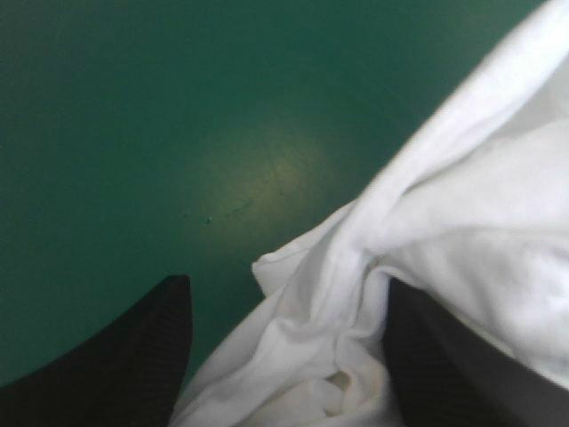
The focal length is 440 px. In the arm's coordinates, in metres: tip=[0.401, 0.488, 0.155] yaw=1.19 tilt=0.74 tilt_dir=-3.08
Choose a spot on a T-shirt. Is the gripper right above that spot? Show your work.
T-shirt: pixel (462, 197)
Spot straight below the gripper: (288, 308)
Error right in the image ~ 0.047 m
Error up in the image ~ 0.027 m
Image right, in the arm's axes = (cos(yaw), sin(yaw)) = (cos(1.19), sin(1.19)) = (0.372, 0.928)
Image up, in the arm's axes = (-sin(yaw), cos(yaw)) = (-0.928, 0.372)
Move = error right * image right + error up * image up = 0.047 * (0.372, 0.928) + 0.027 * (-0.928, 0.372) = (-0.008, 0.054) m
Goal = tip + move = (0.401, 0.488) + (-0.008, 0.054) = (0.393, 0.542) m
Distance to move = sqrt((-0.008)**2 + 0.054**2) = 0.055 m
Lined up (within 0.02 m)? 0.055 >= 0.02, so no
